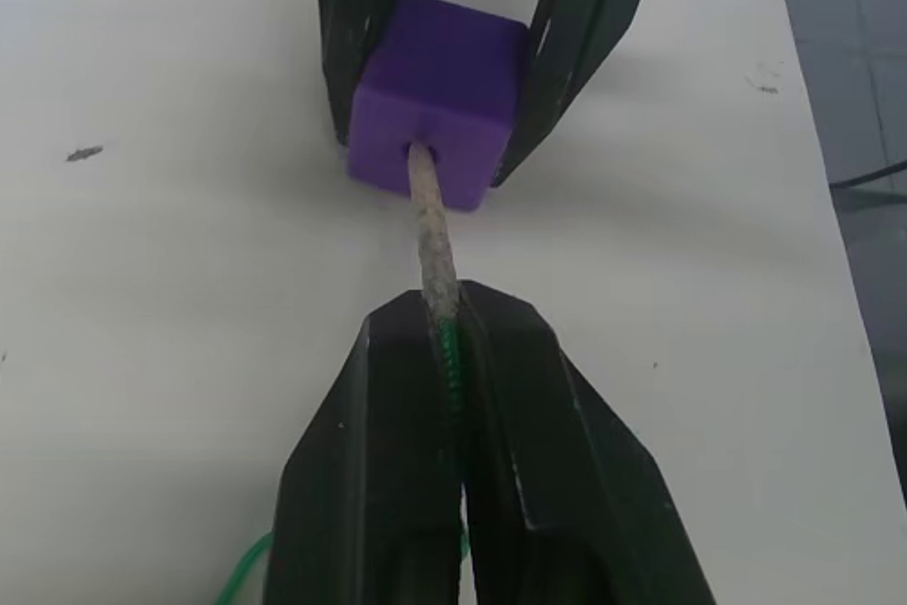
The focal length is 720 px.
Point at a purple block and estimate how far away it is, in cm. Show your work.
Position in the image: (444, 73)
Opposite edges: (360, 80), (513, 122)
Size in the image = √((513 − 360)² + (122 − 80)²) = 159 px
Real size ≈ 2.9 cm
Depth = focal length × real size / size in the image = 720 × 2.9 / 159 = 13.1 cm
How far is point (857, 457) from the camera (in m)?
0.13
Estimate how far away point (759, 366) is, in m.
0.14
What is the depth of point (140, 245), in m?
0.15
